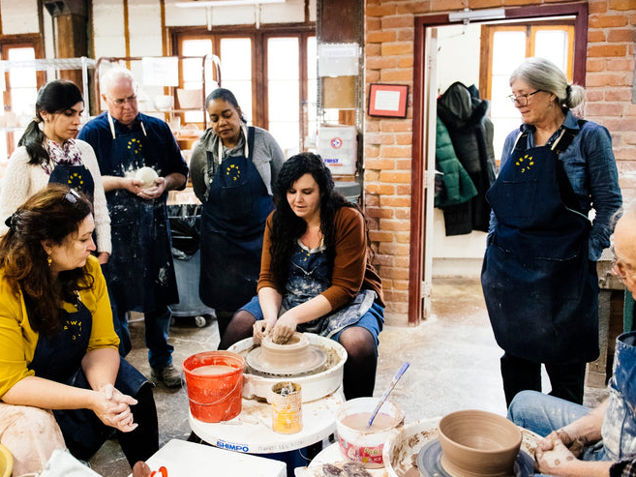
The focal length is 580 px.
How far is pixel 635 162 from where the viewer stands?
3871 millimetres

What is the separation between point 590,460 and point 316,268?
1.41m

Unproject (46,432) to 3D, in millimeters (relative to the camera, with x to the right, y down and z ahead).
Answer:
(-841, 604, 1783)

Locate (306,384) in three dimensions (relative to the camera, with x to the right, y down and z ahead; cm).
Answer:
(-4, 50, 203)

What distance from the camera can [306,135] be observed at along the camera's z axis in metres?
7.49

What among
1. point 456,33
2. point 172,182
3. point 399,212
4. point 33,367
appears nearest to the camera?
point 33,367

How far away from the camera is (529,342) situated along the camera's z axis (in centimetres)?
257

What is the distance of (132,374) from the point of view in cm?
221

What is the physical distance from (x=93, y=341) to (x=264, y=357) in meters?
0.65

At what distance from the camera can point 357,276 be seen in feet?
8.90

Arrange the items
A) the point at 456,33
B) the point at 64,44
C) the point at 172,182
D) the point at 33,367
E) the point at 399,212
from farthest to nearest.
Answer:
1. the point at 64,44
2. the point at 456,33
3. the point at 399,212
4. the point at 172,182
5. the point at 33,367

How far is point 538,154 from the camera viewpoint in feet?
8.04

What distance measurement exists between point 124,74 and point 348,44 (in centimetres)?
209

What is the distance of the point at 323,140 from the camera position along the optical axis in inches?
185

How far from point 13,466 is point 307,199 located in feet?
5.22

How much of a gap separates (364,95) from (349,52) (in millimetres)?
486

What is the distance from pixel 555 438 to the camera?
5.31ft

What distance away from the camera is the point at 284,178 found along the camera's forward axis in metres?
2.79

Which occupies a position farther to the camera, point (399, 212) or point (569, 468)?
point (399, 212)

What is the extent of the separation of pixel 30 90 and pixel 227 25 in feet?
10.0

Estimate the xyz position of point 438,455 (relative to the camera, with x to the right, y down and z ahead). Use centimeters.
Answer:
(32, 58, 160)

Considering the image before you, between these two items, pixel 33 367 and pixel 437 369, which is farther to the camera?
pixel 437 369

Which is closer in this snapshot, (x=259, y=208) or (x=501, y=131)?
(x=259, y=208)
